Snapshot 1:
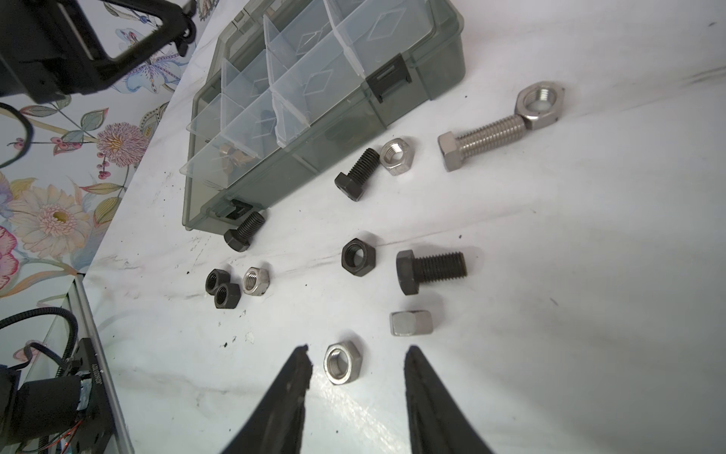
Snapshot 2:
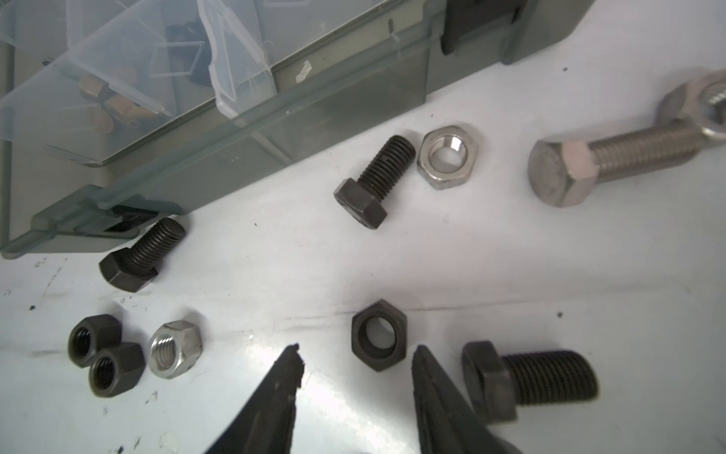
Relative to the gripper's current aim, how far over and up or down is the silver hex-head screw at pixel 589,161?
Roughly 8.4 cm to the right and 6.3 cm up.
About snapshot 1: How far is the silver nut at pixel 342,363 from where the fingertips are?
10.1 cm away.
